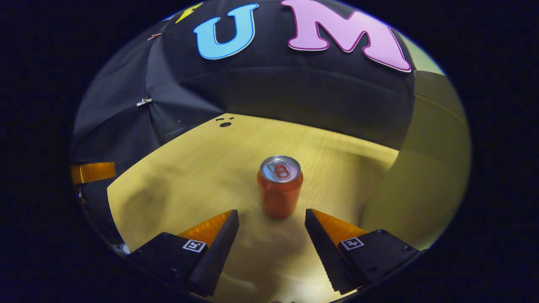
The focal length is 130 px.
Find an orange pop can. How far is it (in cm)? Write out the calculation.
Location: (279, 176)
Edges: (260, 190), (302, 183)
Size in pixels = √((302 − 260)² + (190 − 183)²) = 43 px
Actual size ≈ 5.6 cm
Depth = focal length × actual size / size in pixels = 130 × 5.6 / 43 = 16.9 cm
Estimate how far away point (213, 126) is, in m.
0.57
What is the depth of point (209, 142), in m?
0.46
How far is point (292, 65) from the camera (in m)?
0.32
